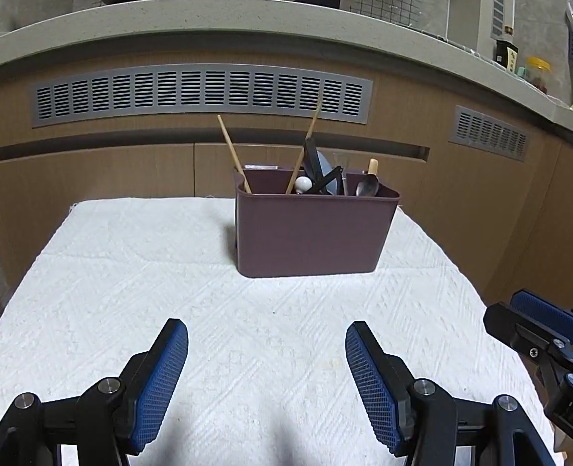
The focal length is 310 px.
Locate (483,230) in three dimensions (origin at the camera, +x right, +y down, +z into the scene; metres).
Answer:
(0.528, -0.010, 0.702)

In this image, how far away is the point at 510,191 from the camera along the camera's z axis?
2.149ft

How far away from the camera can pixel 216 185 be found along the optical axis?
0.517 metres

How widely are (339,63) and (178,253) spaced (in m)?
0.384

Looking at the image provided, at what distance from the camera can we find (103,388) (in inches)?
2.62

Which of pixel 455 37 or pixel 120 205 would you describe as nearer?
pixel 120 205

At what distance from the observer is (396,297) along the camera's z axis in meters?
0.350

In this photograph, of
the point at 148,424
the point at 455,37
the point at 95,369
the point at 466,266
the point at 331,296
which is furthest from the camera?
the point at 455,37

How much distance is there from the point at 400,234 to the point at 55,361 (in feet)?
1.641

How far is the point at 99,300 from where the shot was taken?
0.282 meters

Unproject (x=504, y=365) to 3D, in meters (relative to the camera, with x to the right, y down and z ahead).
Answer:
(0.249, 0.144, 0.259)

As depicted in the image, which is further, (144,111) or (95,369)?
(144,111)

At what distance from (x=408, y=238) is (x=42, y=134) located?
652 millimetres

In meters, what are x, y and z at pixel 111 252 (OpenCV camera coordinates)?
(-0.225, 0.024, 0.353)

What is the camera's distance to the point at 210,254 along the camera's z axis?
0.379 meters

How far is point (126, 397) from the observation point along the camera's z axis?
66 millimetres

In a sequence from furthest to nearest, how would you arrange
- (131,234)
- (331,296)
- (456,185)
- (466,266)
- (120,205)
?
(466,266)
(456,185)
(120,205)
(131,234)
(331,296)

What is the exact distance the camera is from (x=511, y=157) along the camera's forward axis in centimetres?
60.1

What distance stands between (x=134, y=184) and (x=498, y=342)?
59.3cm

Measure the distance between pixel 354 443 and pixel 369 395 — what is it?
15.0 centimetres

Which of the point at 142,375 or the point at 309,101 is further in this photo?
the point at 309,101

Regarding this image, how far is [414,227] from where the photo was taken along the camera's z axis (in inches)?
20.05

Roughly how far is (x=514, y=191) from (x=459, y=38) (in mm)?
665
